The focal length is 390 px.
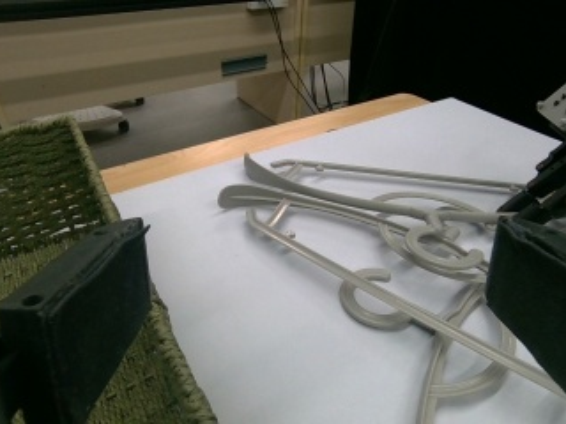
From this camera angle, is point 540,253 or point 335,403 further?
point 335,403

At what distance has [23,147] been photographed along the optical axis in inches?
12.14

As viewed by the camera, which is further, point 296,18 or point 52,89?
point 296,18

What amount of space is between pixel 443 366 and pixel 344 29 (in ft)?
5.827

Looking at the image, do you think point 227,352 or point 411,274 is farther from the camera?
point 411,274

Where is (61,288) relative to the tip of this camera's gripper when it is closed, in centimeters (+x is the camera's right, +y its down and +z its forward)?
(-4.5, 0.5, -5.1)

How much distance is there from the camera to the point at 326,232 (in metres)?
0.392

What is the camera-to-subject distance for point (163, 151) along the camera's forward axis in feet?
5.611

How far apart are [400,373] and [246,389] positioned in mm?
109

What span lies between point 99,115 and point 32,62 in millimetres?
574

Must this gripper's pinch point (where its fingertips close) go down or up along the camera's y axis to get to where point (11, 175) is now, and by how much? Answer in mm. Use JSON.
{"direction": "up", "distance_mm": 38}

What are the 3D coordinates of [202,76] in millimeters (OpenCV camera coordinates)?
(-320, -537, 1517)

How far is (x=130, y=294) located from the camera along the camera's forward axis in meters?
0.084

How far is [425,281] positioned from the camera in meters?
0.343

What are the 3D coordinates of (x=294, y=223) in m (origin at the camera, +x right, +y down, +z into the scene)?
(0.012, 0.012, 0.402)

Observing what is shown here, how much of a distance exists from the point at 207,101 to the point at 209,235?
76.14 inches

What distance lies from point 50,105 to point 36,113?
0.173ft

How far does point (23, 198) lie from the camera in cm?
32.8

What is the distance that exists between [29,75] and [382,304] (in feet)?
4.370

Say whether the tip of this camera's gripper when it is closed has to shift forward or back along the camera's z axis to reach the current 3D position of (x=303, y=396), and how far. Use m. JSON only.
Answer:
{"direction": "forward", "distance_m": 0.143}

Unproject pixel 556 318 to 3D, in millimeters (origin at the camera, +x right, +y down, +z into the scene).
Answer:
(53, 21, 75)

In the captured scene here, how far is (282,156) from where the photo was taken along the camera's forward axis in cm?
51.3

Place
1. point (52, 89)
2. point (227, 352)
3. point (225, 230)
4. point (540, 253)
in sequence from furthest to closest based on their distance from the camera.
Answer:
point (52, 89) → point (225, 230) → point (227, 352) → point (540, 253)

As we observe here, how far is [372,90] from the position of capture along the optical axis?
149.4 cm

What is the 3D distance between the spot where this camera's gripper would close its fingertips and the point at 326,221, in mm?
294

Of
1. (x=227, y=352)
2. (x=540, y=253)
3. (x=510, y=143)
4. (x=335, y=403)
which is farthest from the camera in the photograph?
(x=510, y=143)

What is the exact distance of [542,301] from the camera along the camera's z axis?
78 millimetres
